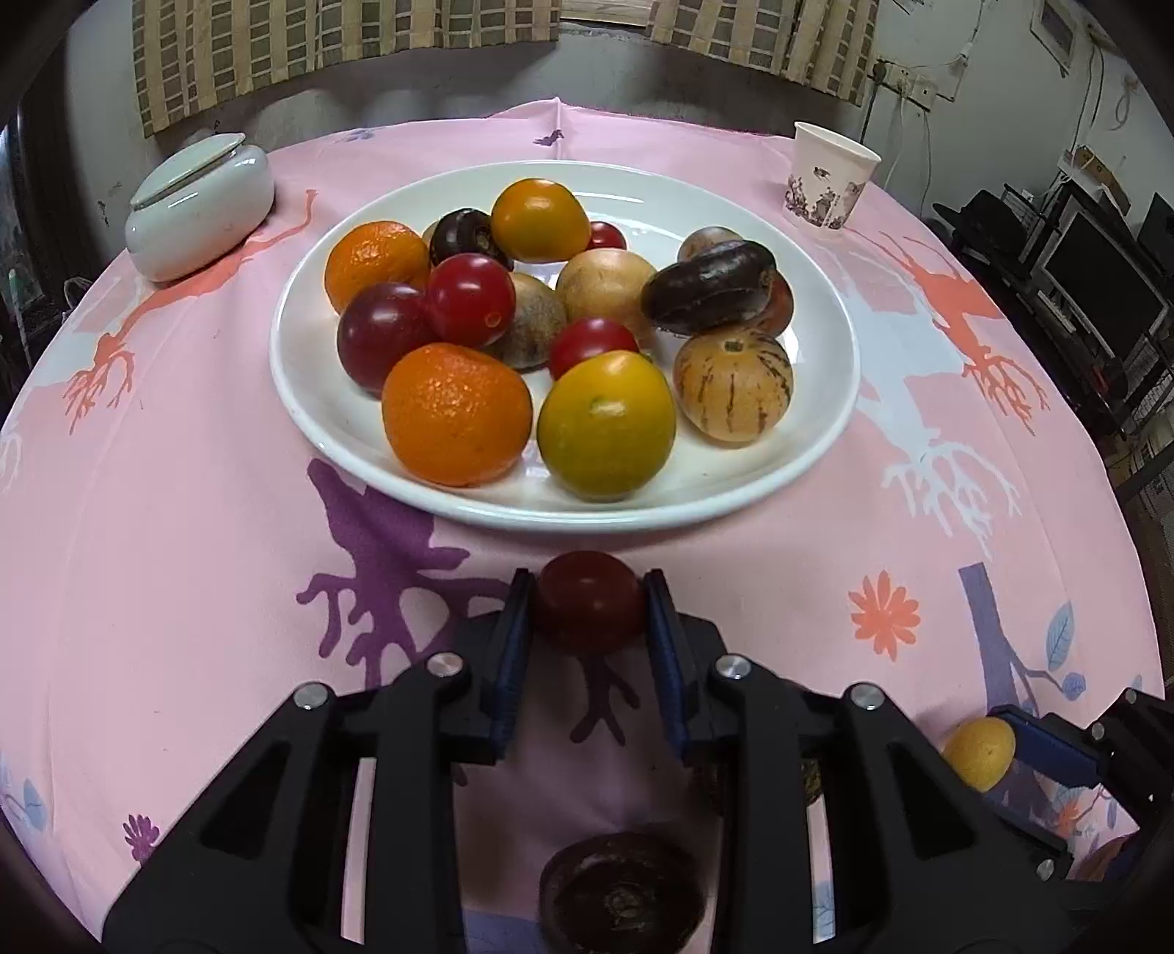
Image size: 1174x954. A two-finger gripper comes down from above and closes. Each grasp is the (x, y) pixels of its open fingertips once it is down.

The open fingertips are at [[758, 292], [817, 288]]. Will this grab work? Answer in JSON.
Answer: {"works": true}

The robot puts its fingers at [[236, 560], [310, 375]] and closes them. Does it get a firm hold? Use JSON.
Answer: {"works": false, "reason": "finger_hits_object"}

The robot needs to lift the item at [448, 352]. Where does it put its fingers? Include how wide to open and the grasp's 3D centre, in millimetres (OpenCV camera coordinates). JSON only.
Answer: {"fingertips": [[538, 373], [550, 627]], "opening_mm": 86, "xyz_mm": [-13, 5, 132]}

